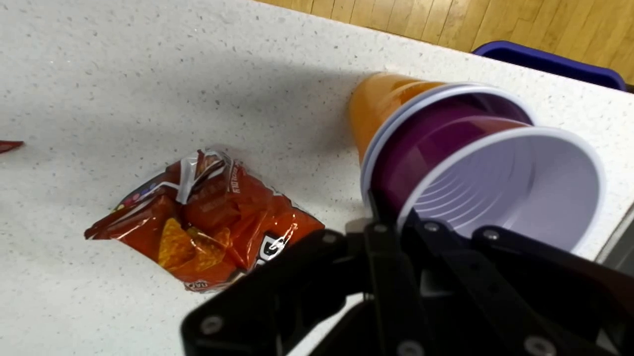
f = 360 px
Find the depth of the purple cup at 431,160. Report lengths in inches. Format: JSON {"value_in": 5.4}
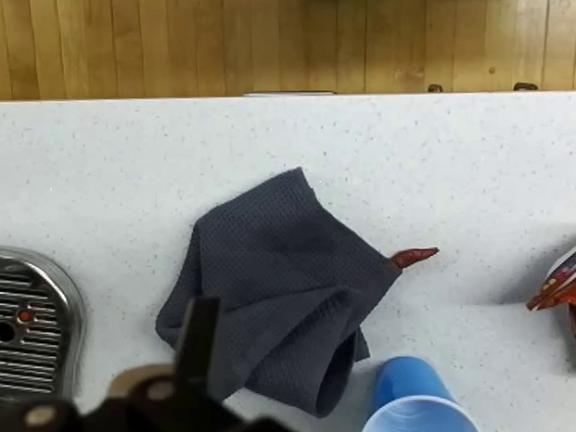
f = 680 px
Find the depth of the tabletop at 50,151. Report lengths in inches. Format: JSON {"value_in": 23.3}
